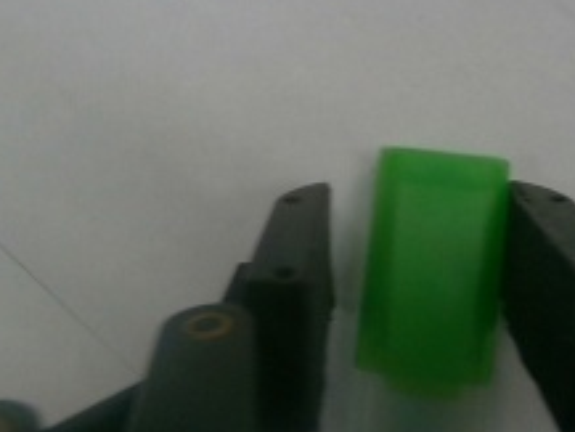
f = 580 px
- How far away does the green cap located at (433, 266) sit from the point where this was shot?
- The depth is 9.1 centimetres.
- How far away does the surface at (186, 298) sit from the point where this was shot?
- The depth is 11.8 centimetres.
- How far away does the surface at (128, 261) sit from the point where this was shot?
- The depth is 12.0 centimetres.
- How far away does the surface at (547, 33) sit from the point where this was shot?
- The depth is 10.7 centimetres.
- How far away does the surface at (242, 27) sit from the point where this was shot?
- The depth is 11.8 centimetres.
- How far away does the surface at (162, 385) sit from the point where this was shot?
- The depth is 6.0 centimetres.
